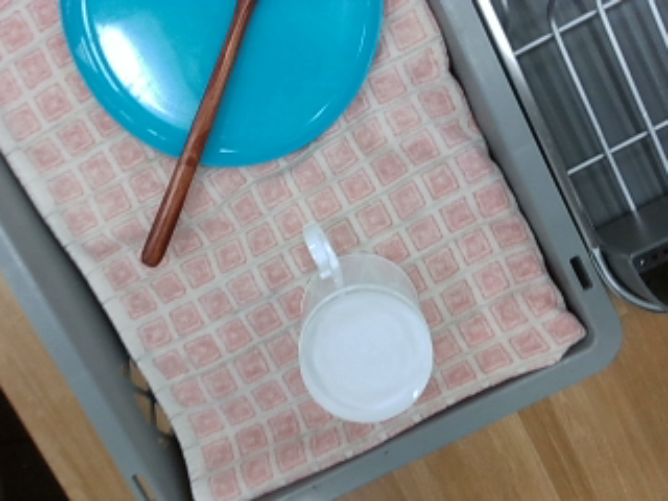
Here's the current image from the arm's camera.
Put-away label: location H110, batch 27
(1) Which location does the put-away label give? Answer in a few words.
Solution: Location H110
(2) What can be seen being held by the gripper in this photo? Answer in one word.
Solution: Nothing
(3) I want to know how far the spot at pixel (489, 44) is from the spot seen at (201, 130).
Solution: 6.4in
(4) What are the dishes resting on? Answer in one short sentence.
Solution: They are resting on a pink and cream patterned cloth inside a grey basket.
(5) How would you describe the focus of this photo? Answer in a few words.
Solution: Slightly soft
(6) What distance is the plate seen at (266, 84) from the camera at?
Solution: 14.3in
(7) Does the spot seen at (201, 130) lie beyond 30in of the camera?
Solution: no
